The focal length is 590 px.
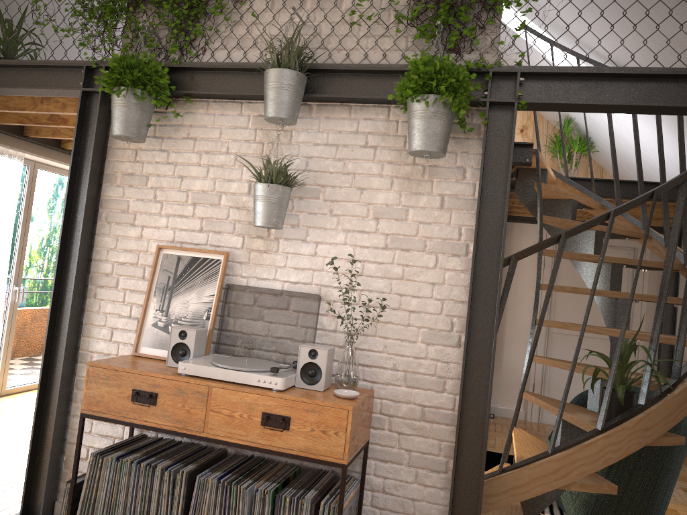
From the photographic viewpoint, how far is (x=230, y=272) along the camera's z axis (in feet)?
10.1

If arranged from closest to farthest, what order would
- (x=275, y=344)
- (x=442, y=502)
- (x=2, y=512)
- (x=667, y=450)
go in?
(x=442, y=502)
(x=275, y=344)
(x=2, y=512)
(x=667, y=450)

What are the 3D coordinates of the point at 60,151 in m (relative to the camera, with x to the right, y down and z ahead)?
(-2.67, -0.76, 5.62)

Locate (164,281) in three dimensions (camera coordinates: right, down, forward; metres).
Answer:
(-0.93, 0.26, 3.10)

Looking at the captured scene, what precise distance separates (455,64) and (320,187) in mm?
879

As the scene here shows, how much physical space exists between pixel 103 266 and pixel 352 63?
1.74m

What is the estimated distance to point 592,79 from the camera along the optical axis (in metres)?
2.68

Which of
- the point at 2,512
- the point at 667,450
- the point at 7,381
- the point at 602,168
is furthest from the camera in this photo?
the point at 602,168

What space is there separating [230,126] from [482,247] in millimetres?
1457

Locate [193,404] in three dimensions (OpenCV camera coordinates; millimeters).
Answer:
(-649, 744, 2573)

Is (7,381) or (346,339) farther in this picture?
(7,381)

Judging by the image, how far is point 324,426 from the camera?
2416mm

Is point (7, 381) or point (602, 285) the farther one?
point (7, 381)

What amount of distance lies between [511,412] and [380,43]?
5466mm

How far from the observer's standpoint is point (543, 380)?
7.03 metres

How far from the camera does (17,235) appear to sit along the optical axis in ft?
18.5

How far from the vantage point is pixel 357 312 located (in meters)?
2.90

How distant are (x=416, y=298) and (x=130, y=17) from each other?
2.24 meters

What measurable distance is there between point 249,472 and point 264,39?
202 centimetres

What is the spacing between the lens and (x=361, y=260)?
2.92 m

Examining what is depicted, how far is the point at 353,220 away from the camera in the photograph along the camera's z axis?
294 cm

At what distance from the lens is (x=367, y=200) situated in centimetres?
294

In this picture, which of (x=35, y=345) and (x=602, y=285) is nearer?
(x=602, y=285)
